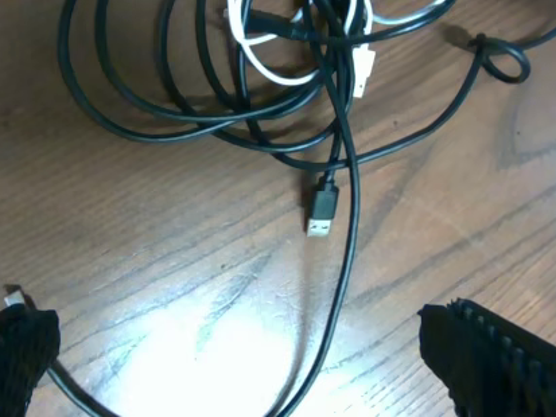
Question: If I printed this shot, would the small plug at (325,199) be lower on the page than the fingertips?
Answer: no

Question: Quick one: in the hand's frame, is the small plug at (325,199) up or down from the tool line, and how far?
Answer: 4.3 cm down

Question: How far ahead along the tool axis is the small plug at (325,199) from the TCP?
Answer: 13.5 cm

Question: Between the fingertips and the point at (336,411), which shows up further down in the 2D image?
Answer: the point at (336,411)

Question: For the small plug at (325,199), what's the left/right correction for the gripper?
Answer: 4.4 cm to the right

